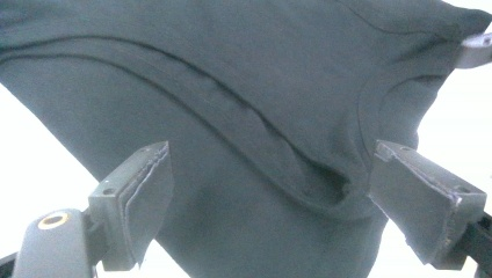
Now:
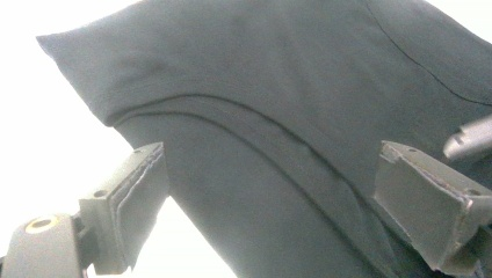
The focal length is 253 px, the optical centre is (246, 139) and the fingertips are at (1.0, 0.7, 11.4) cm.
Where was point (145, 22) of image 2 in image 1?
out of view
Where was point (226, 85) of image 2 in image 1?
[125, 26]
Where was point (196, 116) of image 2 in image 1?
[89, 57]
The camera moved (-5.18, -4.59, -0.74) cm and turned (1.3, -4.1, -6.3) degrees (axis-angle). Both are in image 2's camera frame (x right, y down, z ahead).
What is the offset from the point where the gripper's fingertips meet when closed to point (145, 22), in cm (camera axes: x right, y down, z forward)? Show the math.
Match in image 1: out of view, so can't triangulate
Depth by eye ~ 21.7 cm
Right of the camera = (x - centre x) * depth / focal length = (145 - 246) * 21.7 / 253 = -8.7 cm
Down from the camera = (y - centre y) * depth / focal length = (22 - 139) * 21.7 / 253 = -10.0 cm
From the fingertips = (right, down, depth) - fingertips = (-8.7, -10.0, 21.7) - (1.0, 0.7, 11.4) = (-9.7, -10.7, 10.3) cm
Between the fingers? no
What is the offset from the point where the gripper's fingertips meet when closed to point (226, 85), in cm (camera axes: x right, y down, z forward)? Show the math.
Match in image 1: (125, 26)
Lens distortion: small
Without the rotation = (125, 26) rotated by (-1.3, 4.1, 6.3) degrees = (160, 25)
Disparity in x = 160 - 226 = -66 px
Pixels from centre = 160 - 246 = -86 px
Depth = (focal length * move right - pixels from centre * move ahead) / disparity = (253 * (-5.18) - (-86) * (-0.74)) / (-66) = (-1310.54 - 63.64) / (-66) = -1374.18 / (-66) = 20.8 cm
Right of the camera = (x - centre x) * depth / focal length = (226 - 246) * 20.8 / 253 = -1.6 cm
Down from the camera = (y - centre y) * depth / focal length = (85 - 139) * 20.8 / 253 = -4.4 cm
From the fingertips = (right, down, depth) - fingertips = (-1.6, -4.4, 20.8) - (1.0, 0.7, 11.4) = (-2.6, -5.1, 9.4) cm
Between the fingers? no
